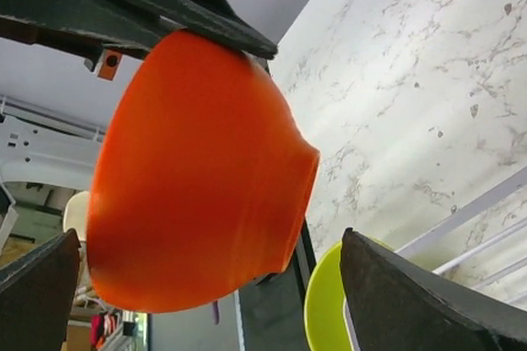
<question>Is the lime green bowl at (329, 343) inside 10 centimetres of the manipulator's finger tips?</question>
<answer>No</answer>
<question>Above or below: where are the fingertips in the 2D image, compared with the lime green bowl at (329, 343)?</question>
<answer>Above</answer>
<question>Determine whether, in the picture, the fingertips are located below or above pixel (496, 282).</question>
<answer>Above</answer>
